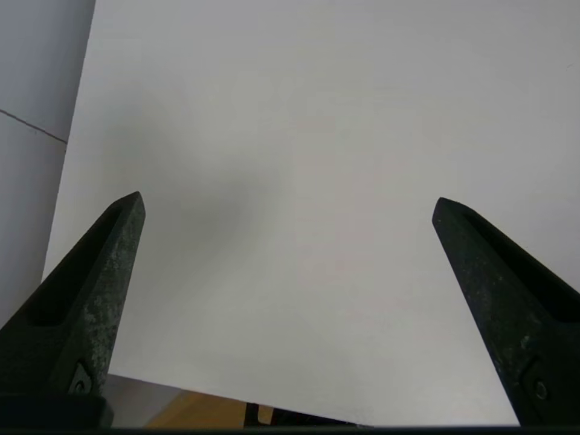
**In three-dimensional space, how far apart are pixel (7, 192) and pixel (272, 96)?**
9.5 inches

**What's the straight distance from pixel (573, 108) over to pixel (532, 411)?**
Estimated: 11.6 inches.

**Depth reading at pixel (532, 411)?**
Looks like 3.2 inches.

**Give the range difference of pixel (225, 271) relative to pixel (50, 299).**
The gap is 8.9 inches.

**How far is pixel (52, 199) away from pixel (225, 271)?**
roughly 8.2 inches

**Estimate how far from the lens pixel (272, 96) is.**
Pixel (272, 96) sits about 12.7 inches away.

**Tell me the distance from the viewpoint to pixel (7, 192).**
Depth: 12.4 inches.

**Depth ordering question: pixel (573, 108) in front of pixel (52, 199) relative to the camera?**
yes

